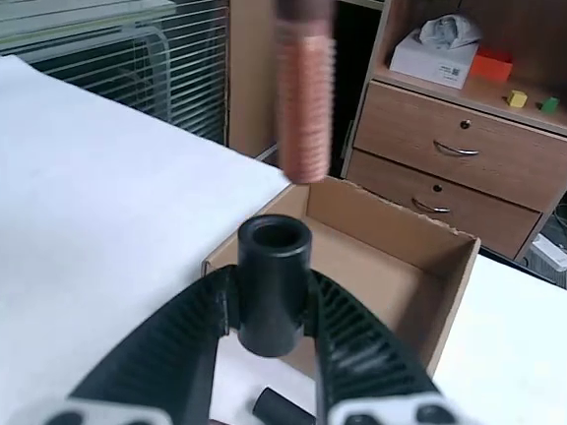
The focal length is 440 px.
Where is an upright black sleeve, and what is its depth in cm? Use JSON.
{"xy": [275, 273], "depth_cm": 11.5}
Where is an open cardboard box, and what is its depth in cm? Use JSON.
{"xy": [395, 265], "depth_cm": 38.4}
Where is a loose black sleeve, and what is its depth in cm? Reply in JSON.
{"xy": [283, 415], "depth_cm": 24.8}
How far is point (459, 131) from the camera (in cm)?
112.0
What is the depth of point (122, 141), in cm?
48.4
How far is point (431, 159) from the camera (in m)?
1.194
